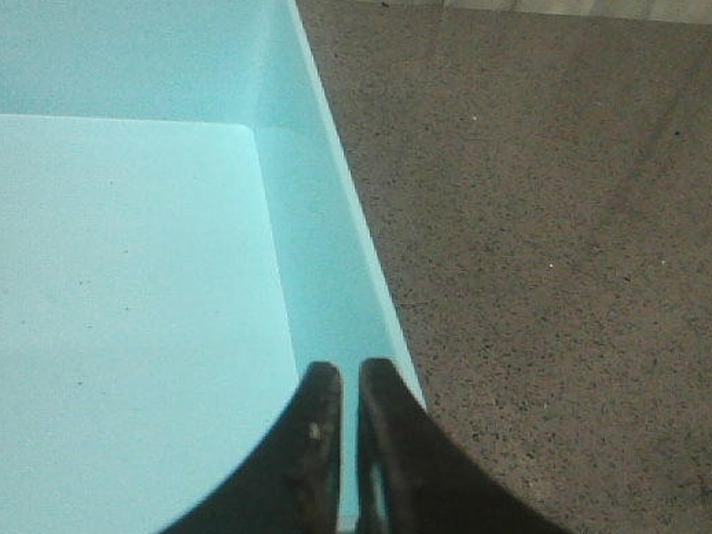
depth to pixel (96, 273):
33.2 centimetres.
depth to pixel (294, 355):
32.1 centimetres.
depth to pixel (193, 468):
27.6 centimetres.
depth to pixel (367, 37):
57.3 centimetres.
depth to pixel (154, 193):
37.8 centimetres.
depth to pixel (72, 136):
39.7 centimetres.
